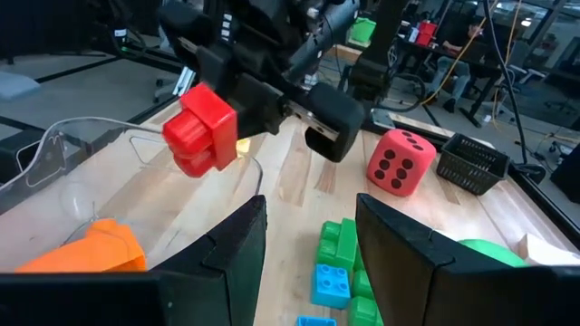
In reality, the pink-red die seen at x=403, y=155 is 8 cm wide.
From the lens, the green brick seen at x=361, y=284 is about 28 cm away.
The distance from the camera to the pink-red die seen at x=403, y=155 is 44 cm.
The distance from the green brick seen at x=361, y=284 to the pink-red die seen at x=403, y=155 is 22 cm.
